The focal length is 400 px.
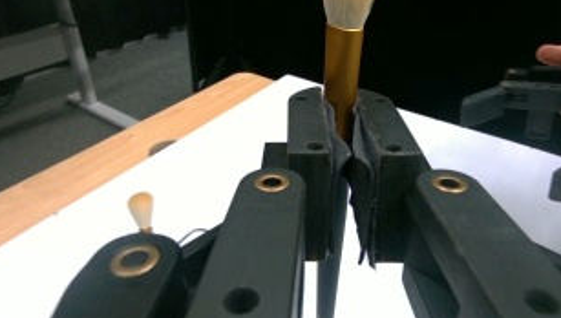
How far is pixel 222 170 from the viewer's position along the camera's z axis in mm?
453

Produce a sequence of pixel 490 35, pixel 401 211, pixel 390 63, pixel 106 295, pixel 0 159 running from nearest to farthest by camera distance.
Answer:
pixel 106 295 → pixel 401 211 → pixel 490 35 → pixel 390 63 → pixel 0 159

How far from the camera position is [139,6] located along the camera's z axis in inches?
90.94

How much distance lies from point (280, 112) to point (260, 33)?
82.9 cm

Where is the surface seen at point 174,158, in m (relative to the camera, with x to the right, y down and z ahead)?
(-0.122, -0.002, 0.470)

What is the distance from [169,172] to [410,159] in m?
0.396

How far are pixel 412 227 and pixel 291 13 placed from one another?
117.5 cm

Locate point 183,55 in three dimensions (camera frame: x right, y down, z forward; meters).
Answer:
(-0.560, -0.603, 2.325)

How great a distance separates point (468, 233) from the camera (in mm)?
62

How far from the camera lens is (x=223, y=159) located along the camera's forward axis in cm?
46.9

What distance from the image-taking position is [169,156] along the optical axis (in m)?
0.472

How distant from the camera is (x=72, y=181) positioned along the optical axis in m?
0.459

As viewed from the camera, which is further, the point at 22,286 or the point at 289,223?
the point at 22,286

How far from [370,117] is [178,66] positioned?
223.1cm

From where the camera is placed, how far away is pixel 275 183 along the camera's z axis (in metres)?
0.078

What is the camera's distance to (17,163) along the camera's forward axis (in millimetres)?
1497

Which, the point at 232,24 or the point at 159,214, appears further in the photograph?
the point at 232,24

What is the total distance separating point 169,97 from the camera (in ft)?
6.202

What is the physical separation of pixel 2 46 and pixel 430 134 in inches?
62.20

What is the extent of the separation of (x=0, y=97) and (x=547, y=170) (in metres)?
2.127

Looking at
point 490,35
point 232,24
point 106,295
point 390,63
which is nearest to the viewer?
point 106,295

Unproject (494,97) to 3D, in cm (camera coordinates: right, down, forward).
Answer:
(17.0, -4.9, 30.2)
